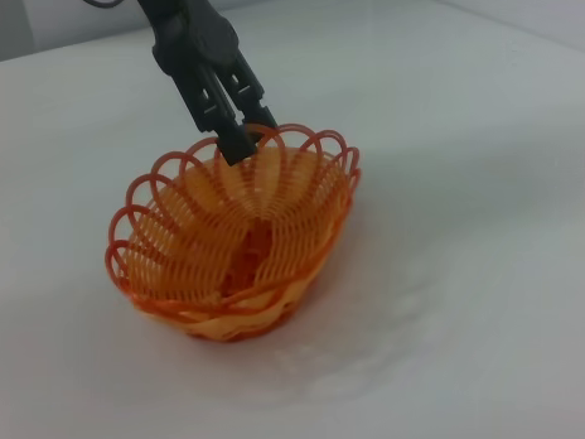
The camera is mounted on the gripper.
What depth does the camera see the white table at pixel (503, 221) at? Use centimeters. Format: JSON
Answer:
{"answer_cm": 42.8}
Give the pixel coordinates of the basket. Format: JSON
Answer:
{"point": [231, 237]}
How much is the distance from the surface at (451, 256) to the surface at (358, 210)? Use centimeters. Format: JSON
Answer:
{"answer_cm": 7.3}
